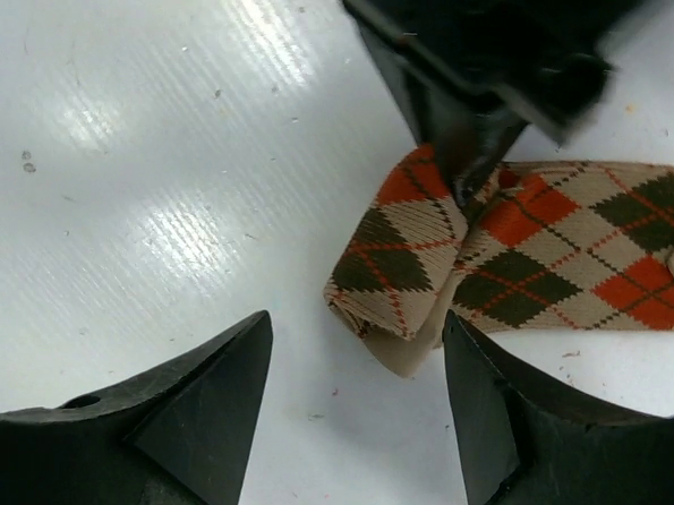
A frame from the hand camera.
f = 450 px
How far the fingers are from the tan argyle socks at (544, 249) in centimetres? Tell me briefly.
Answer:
Close to 10 centimetres.
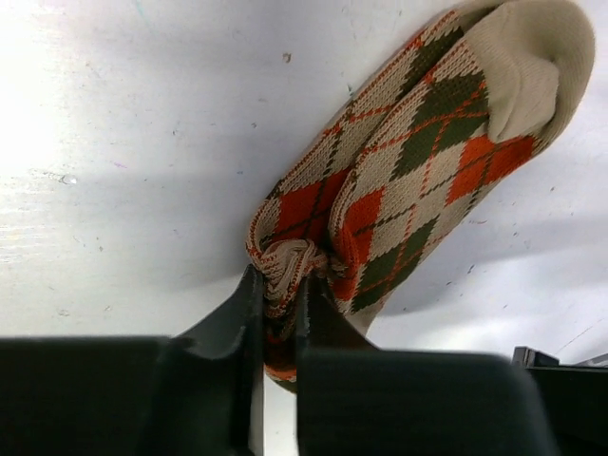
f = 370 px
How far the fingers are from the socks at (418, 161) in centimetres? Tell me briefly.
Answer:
Close to 7 centimetres.
